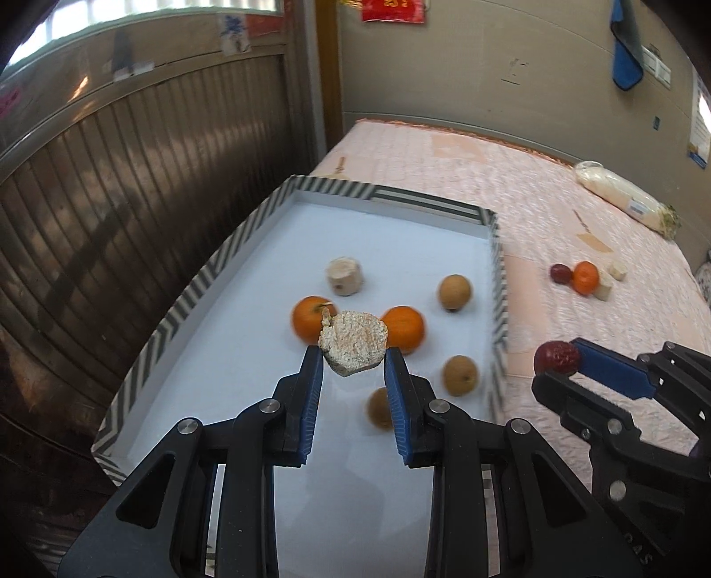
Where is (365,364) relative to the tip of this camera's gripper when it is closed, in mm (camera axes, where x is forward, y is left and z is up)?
(-12, -7, 2)

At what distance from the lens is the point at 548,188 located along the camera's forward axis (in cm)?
36.0

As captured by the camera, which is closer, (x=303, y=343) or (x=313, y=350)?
(x=313, y=350)

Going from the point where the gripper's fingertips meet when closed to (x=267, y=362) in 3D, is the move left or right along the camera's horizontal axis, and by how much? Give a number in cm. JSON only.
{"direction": "left", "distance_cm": 5.8}

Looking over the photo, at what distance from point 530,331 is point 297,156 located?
1.993 ft

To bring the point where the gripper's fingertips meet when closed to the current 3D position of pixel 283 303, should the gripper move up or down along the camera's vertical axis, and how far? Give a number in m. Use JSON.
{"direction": "up", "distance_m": 0.024}

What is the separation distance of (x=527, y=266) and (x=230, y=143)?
44.8 cm

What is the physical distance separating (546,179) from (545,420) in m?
0.449

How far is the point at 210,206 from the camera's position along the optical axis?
36.3cm

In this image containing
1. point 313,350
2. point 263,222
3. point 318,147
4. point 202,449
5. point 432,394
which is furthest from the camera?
point 318,147

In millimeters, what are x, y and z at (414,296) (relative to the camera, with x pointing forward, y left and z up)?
(215, -51, -5)

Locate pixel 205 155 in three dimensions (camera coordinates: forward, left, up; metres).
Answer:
(0.320, 0.211, 0.195)

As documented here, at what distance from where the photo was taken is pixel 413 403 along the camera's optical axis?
3.21 inches

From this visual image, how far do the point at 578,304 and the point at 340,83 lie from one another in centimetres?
75.2

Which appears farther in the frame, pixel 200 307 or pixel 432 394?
pixel 200 307

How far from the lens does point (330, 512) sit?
117mm

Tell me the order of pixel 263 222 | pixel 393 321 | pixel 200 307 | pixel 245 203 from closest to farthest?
1. pixel 393 321
2. pixel 200 307
3. pixel 263 222
4. pixel 245 203

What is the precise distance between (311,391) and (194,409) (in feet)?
0.407

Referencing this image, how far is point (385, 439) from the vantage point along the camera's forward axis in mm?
146

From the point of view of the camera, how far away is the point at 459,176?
0.360m

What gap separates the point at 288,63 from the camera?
0.419 metres

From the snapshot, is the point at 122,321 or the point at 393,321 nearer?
the point at 393,321

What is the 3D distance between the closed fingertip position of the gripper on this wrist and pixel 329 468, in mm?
70

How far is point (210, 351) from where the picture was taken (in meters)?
0.185

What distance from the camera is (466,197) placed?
0.318 m

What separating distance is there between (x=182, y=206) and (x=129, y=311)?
0.155 m

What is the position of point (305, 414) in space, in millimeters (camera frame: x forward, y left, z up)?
(79, 14, -39)
